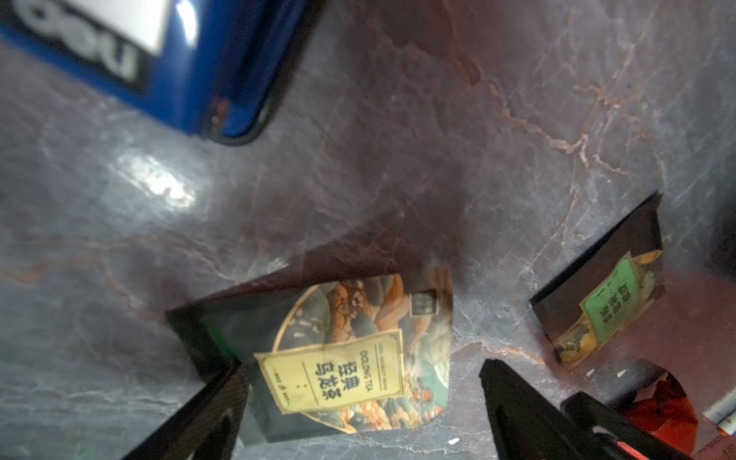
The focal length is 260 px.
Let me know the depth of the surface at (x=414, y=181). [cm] 8.5 cm.
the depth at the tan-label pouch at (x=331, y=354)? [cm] 9.4 cm.
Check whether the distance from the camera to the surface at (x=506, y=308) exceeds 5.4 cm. Yes.
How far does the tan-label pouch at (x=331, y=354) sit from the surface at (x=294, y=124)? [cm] 7.3 cm.
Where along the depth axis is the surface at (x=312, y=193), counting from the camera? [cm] 7.7 cm.
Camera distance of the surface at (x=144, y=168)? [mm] 62 mm.
